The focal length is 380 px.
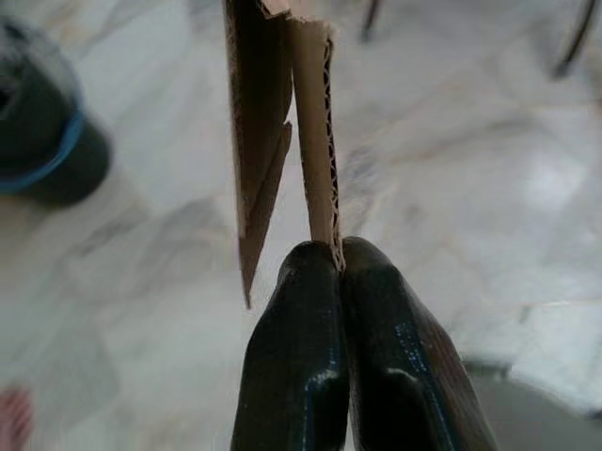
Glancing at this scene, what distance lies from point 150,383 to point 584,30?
1.150 m

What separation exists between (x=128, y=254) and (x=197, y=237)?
15.6cm

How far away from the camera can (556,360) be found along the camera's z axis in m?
0.636

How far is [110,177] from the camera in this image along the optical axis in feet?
2.877

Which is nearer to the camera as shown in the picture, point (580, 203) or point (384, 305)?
point (384, 305)

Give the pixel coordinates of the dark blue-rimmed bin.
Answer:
(43, 131)

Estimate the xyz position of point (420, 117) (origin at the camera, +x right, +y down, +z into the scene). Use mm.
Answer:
(253, -233, 841)

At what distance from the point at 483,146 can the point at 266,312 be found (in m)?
0.865

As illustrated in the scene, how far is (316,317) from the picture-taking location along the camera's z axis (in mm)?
61

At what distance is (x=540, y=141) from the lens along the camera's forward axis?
2.672 feet

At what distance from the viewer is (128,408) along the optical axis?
2.453 ft

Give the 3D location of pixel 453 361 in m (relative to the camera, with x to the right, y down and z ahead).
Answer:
(0.023, 0.021, 0.060)

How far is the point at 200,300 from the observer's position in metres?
0.779

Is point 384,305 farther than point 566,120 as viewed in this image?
No

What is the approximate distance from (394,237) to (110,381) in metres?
0.638

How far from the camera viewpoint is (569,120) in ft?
2.687

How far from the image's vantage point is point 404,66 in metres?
0.873
